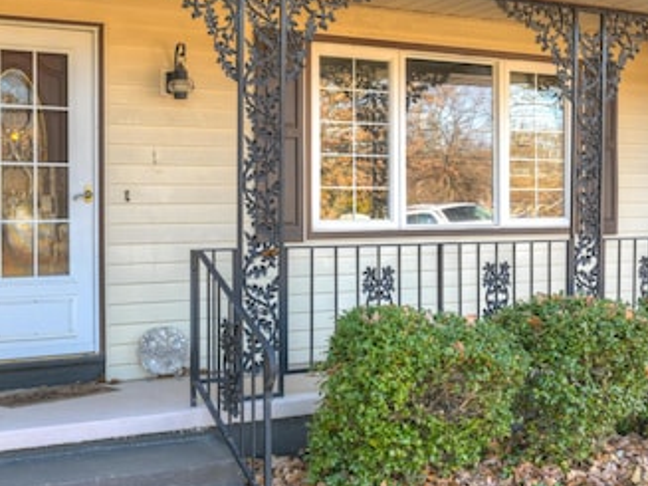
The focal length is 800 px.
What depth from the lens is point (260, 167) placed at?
13.8 ft

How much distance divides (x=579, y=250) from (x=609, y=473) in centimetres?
146

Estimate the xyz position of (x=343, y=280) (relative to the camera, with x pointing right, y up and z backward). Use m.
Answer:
(0.13, -0.26, -5.71)

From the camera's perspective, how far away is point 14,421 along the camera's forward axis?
149 inches

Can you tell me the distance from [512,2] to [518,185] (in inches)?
72.8

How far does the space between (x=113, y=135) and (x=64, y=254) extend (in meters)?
0.78

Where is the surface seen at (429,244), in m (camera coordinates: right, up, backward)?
(0.75, -0.01, -5.89)

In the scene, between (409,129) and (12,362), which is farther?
(409,129)

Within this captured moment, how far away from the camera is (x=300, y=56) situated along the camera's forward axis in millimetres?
4218

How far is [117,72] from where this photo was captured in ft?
15.7

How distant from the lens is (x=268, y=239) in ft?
14.0

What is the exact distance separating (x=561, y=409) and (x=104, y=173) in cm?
288

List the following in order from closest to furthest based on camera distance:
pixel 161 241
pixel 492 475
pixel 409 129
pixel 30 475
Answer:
pixel 30 475 → pixel 492 475 → pixel 161 241 → pixel 409 129

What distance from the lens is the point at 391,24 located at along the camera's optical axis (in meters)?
5.73

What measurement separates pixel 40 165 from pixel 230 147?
3.98 ft

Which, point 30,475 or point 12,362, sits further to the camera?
point 12,362

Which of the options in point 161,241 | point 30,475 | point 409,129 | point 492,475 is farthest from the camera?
point 409,129

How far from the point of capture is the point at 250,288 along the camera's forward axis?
422 cm

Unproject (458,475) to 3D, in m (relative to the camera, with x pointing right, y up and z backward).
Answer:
(0.65, -1.13, -4.04)

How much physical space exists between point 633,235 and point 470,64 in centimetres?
208

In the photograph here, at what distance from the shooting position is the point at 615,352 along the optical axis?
4162mm

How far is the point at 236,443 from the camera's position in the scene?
13.1 feet

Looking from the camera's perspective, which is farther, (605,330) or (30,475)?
(605,330)
